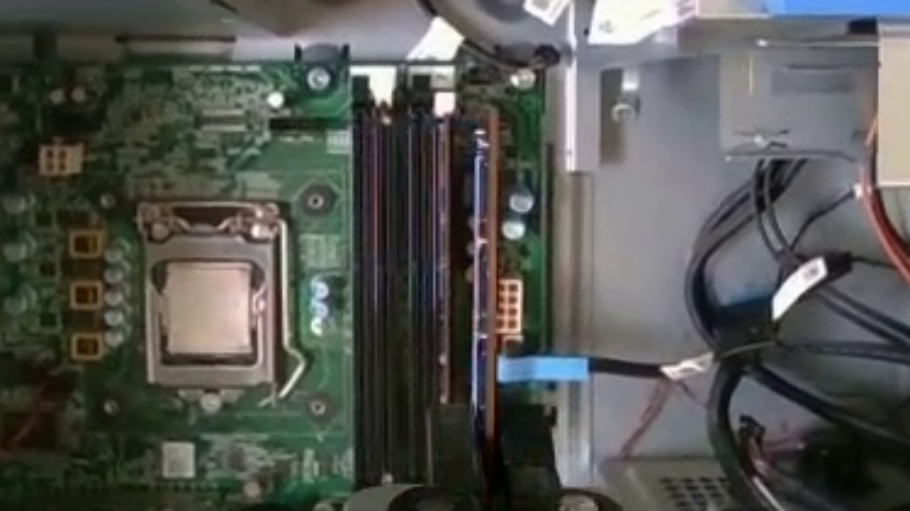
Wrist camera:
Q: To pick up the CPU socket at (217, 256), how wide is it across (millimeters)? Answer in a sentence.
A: In reality, the CPU socket at (217, 256) is 49 mm wide.
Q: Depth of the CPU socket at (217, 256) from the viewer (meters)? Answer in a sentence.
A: The depth of the CPU socket at (217, 256) is 0.341 m.
